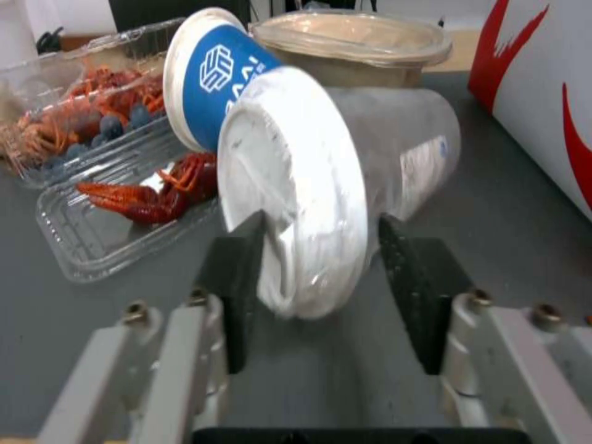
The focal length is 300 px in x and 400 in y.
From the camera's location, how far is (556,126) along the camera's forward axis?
0.702ft

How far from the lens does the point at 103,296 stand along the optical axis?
182 millimetres

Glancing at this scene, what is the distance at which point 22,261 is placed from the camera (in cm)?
20.5

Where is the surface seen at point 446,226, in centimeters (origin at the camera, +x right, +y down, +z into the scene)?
(10.5, 0.2, 20.8)

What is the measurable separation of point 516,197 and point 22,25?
0.62 metres

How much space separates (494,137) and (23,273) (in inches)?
15.66

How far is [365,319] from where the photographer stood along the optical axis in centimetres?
16.4

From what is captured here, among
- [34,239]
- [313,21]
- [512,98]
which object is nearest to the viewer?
[34,239]

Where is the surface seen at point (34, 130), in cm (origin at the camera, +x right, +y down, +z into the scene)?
(-24.9, -6.5, 28.0)

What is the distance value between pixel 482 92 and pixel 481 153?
0.297ft

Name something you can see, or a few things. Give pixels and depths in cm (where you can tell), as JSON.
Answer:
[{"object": "clear plastic cup", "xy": [395, 142]}, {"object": "tipped blue paper cup", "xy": [210, 81], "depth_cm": 21.5}]

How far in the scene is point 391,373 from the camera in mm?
144

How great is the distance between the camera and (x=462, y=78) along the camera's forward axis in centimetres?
41.2

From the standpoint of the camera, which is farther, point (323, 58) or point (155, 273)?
point (323, 58)

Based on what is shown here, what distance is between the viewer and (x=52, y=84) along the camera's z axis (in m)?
0.34

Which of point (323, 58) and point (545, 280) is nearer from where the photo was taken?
point (545, 280)

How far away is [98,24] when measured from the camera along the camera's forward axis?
2.041ft

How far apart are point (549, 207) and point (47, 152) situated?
0.42 metres
